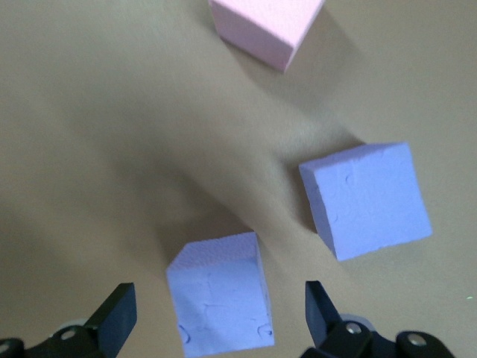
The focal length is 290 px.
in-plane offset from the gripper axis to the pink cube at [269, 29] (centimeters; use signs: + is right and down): (2.8, -14.5)
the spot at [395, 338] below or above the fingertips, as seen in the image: below
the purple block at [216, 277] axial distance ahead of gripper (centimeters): 1.8
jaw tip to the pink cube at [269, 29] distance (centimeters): 14.8
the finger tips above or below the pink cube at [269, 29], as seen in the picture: below
